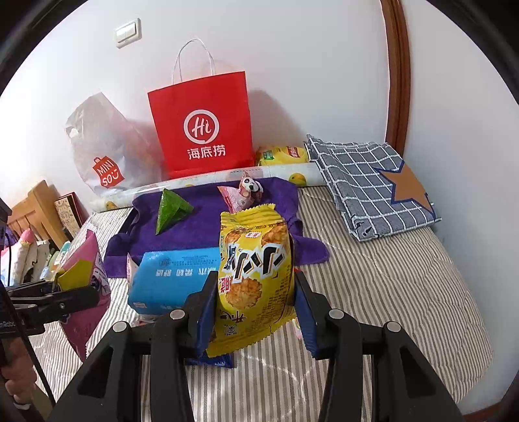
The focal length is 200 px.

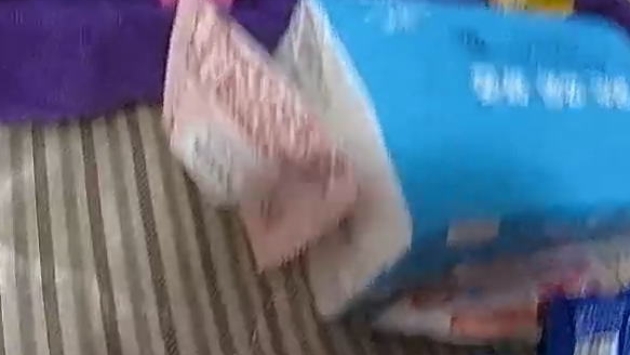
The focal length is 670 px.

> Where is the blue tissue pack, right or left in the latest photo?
right
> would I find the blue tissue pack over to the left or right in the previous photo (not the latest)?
left
